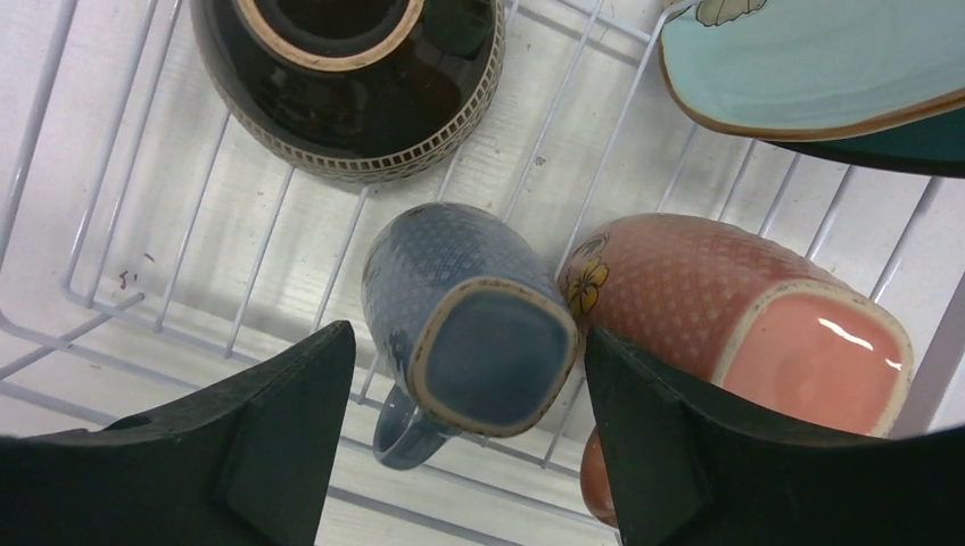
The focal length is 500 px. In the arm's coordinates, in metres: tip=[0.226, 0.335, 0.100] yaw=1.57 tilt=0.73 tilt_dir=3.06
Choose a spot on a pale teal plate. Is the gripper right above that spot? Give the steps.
Pale teal plate: at (789, 68)
Going straight down, the gripper lands at: (468, 332)
Offset right in the picture ≈ 0.100 m
Offset up in the picture ≈ 0.081 m
Picture right, in the arm's axes = (cos(yaw), sin(yaw)) = (cos(1.57), sin(1.57)) = (0.001, 1.000)
Picture up, in the arm's axes = (-sin(yaw), cos(yaw)) = (-1.000, 0.001)
Move = offset right × picture right + offset up × picture up = 0.100 × (0.001, 1.000) + 0.081 × (-1.000, 0.001) = (-0.081, 0.100) m
Target = tip + move = (0.226, 0.335) + (-0.081, 0.100) = (0.145, 0.435) m
Length of the move = √((-0.081)² + 0.100²) = 0.129 m
Lined up (within 0.02 m)? 0.129 ≥ 0.02, so no
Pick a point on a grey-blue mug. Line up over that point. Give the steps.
Grey-blue mug: at (467, 315)
Going straight down, the gripper lands at: (468, 332)
Offset right in the picture ≈ -0.002 m
Offset up in the picture ≈ 0.011 m
Picture right, in the arm's axes = (cos(yaw), sin(yaw)) = (cos(1.57), sin(1.57)) = (0.001, 1.000)
Picture up, in the arm's axes = (-sin(yaw), cos(yaw)) = (-1.000, 0.001)
Move = offset right × picture right + offset up × picture up = -0.002 × (0.001, 1.000) + 0.011 × (-1.000, 0.001) = (-0.011, -0.002) m
Target = tip + move = (0.226, 0.335) + (-0.011, -0.002) = (0.215, 0.333) m
Length of the move = √((-0.011)² + (-0.002)²) = 0.011 m
Lined up already (within 0.02 m)? 0.011 < 0.02, so yes
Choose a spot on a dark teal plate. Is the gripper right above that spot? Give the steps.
Dark teal plate: at (920, 148)
Going straight down, the gripper lands at: (468, 332)
Offset right in the picture ≈ 0.129 m
Offset up in the picture ≈ 0.056 m
Picture right, in the arm's axes = (cos(yaw), sin(yaw)) = (cos(1.57), sin(1.57)) = (0.001, 1.000)
Picture up, in the arm's axes = (-sin(yaw), cos(yaw)) = (-1.000, 0.001)
Move = offset right × picture right + offset up × picture up = 0.129 × (0.001, 1.000) + 0.056 × (-1.000, 0.001) = (-0.056, 0.129) m
Target = tip + move = (0.226, 0.335) + (-0.056, 0.129) = (0.170, 0.464) m
Length of the move = √((-0.056)² + 0.129²) = 0.141 m
Lined up (within 0.02 m)? 0.141 ≥ 0.02, so no
